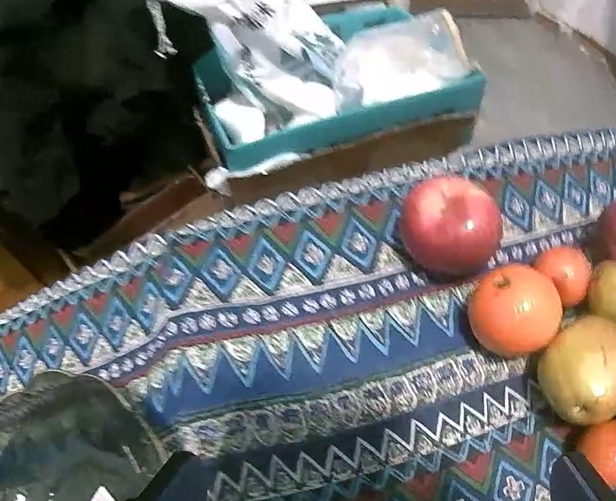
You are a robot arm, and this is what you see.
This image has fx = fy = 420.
depth order the patterned tablecloth located at (349, 377) vs the spot at pixel (499, 60) - farther: spot at pixel (499, 60)
depth of the spot at pixel (318, 221) (centimetres): 33
the spot at pixel (525, 6) depth estimate (centimetres): 147
